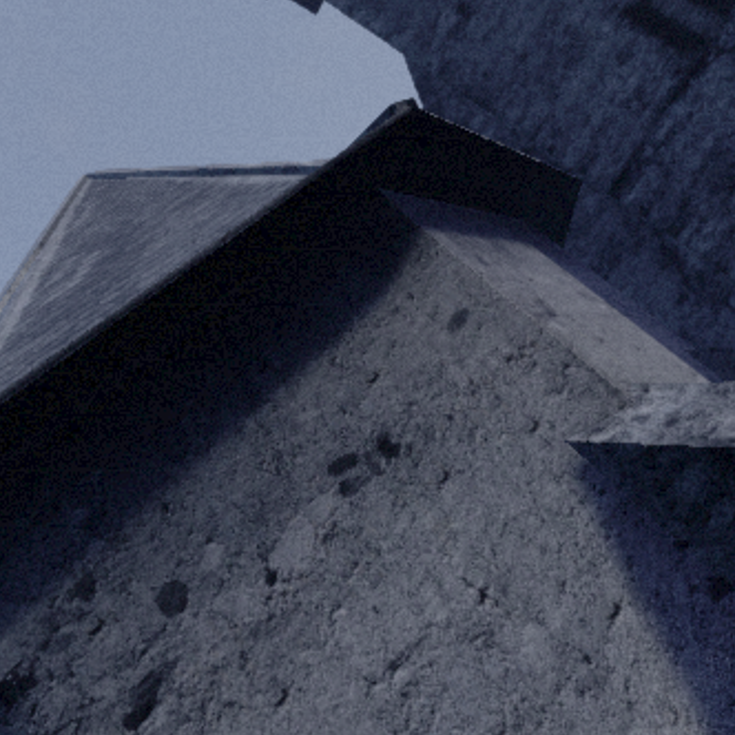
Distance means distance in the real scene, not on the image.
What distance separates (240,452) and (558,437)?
178cm

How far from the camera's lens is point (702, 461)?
3.41 m

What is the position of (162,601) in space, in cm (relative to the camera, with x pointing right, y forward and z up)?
(-97, 399, -110)

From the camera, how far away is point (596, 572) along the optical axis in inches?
147

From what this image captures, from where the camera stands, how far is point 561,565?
12.4 feet

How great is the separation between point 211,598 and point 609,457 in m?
2.15

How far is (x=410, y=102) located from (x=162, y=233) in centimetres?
238

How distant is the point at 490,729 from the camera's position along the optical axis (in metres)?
3.55

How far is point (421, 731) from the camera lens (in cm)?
359

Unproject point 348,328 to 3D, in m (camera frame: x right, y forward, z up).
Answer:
(-0.10, 4.47, 0.27)

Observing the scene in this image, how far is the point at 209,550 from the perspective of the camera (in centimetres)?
406

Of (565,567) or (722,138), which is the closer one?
(565,567)

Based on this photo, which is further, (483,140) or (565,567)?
(483,140)

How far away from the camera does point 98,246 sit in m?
6.28

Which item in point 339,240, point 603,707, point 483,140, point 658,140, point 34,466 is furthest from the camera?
point 658,140

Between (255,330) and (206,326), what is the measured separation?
30cm

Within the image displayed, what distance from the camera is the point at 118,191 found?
24.7 ft

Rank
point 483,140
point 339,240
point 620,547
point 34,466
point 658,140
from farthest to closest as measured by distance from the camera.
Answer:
point 658,140, point 483,140, point 339,240, point 34,466, point 620,547

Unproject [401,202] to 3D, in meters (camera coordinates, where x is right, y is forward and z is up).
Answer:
(0.25, 5.01, 1.20)

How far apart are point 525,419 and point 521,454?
0.21m

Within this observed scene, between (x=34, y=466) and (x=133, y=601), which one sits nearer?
(x=133, y=601)

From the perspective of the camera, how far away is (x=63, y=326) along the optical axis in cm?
517

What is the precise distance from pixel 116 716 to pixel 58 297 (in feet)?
10.0
